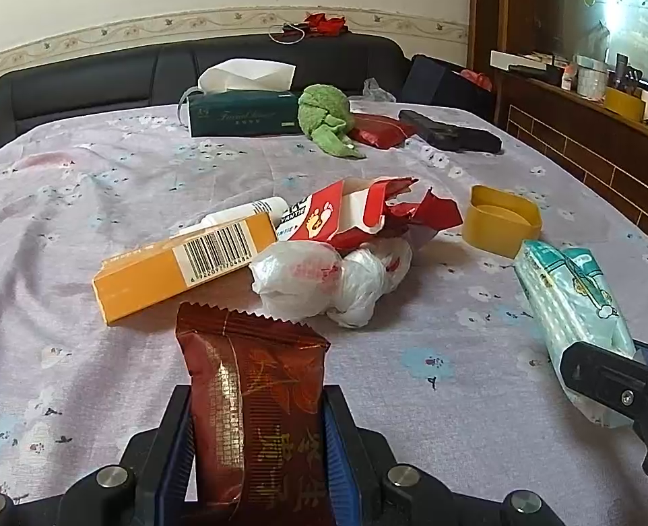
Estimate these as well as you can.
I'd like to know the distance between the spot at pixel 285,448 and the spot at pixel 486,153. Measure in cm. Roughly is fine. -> Approximately 56 cm
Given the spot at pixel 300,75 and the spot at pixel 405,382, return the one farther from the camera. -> The spot at pixel 300,75
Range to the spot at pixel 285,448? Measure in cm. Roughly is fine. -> Approximately 9 cm
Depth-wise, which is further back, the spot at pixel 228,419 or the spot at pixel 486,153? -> The spot at pixel 486,153
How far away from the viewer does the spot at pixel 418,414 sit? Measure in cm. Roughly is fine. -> Approximately 18 cm
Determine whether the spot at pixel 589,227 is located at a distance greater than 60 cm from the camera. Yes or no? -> No
